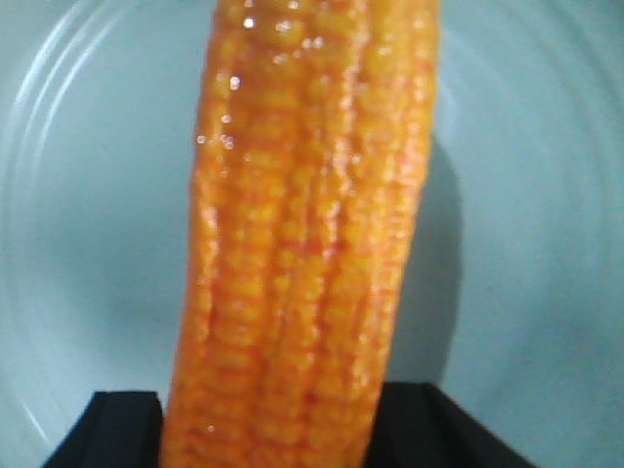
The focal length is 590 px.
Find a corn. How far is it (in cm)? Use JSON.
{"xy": [301, 300], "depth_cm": 9.6}
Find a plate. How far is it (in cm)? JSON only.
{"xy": [39, 239], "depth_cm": 18.2}
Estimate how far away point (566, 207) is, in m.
0.14
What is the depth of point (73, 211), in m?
0.18
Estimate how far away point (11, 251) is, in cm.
18.2
